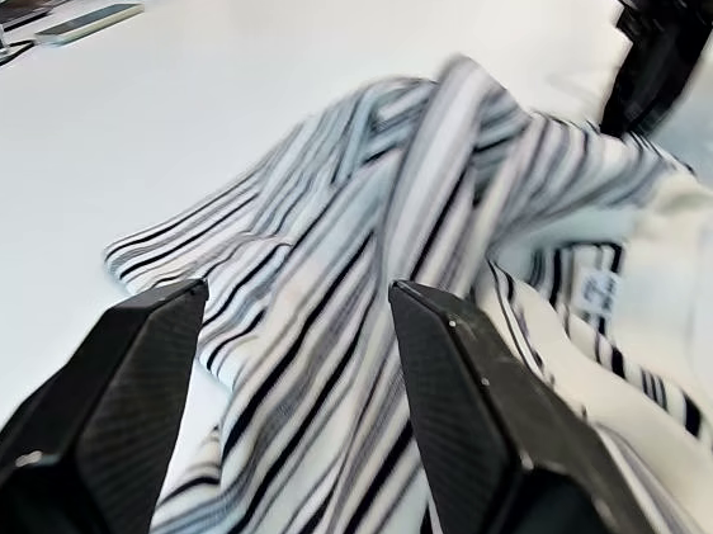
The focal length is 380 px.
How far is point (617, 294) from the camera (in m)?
0.157
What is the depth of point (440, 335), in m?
0.069
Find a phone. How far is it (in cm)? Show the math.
Location: (85, 24)
Edges: (38, 43), (140, 4)
Size in pixels = sqrt((140 - 38)^2 + (43 - 4)^2) = 109 px
Physical size ≈ 16.8 cm
Distance from the camera = focal length * physical size / size in pixels = 380 * 16.8 / 109 = 58.6 cm
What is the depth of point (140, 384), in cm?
6.6
